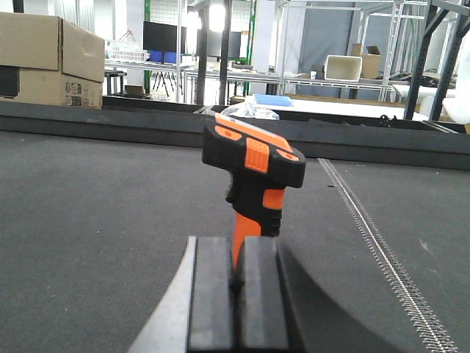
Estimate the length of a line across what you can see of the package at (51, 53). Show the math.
Real size ≈ 21.9 cm
Edges: (47, 103), (54, 17)
Apparent size = sqrt((54 - 47)^2 + (103 - 17)^2) = 86 px
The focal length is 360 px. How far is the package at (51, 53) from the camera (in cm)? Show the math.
Depth = focal length * real size / apparent size = 360 * 21.9 / 86 = 91.7 cm
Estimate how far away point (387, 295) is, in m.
0.40
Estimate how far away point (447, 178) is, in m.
0.83
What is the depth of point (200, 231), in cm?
50.7
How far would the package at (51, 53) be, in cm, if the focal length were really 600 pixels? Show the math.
Depth = focal length * real size / apparent size = 600 * 21.9 / 86 = 152.8 cm
